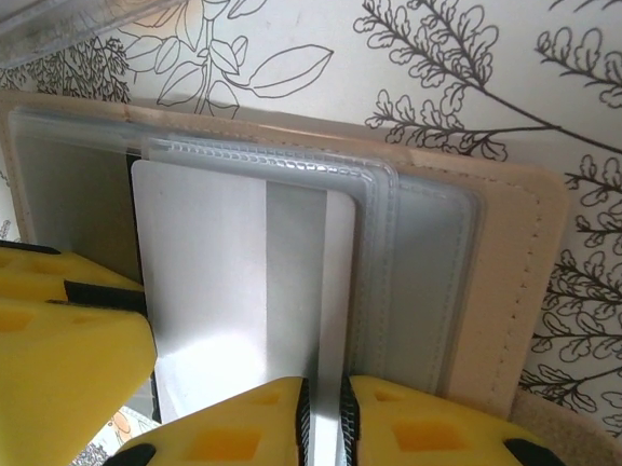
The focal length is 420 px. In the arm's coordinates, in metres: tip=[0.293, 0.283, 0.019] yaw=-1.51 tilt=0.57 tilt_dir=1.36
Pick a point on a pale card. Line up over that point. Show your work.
Pale card: at (233, 278)
Where the gripper would land: (327, 394)
Gap right in the image ≈ -0.023 m
Gap up in the image ≈ 0.024 m
Image right, in the arm's axes = (cos(yaw), sin(yaw)) = (cos(-1.51), sin(-1.51)) = (0.061, -0.998)
Image up, in the arm's axes = (-sin(yaw), cos(yaw)) = (0.998, 0.061)
Move = gap right · image right + gap up · image up = -0.023 · (0.061, -0.998) + 0.024 · (0.998, 0.061) = (0.023, 0.024) m
New position = tip + move = (0.293, 0.283) + (0.023, 0.024) = (0.316, 0.307) m
Distance to move = √(0.023² + 0.024²) = 0.033 m
Lined up before moving (within 0.02 m)? 0.033 ≥ 0.02, so no
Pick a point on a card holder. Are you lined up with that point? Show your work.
Card holder: at (513, 288)
Where the gripper would land: (327, 394)
Gap right in the image ≈ 0.034 m
Gap up in the image ≈ 0.030 m
Image right, in the arm's axes = (cos(yaw), sin(yaw)) = (cos(-1.51), sin(-1.51)) = (0.061, -0.998)
Image up, in the arm's axes = (-sin(yaw), cos(yaw)) = (0.998, 0.061)
Move = gap right · image right + gap up · image up = 0.034 · (0.061, -0.998) + 0.030 · (0.998, 0.061) = (0.032, -0.032) m
New position = tip + move = (0.293, 0.283) + (0.032, -0.032) = (0.325, 0.251) m
Distance to move = √(0.032² + (-0.032)²) = 0.045 m
Lined up (within 0.02 m)? 0.045 ≥ 0.02, so no
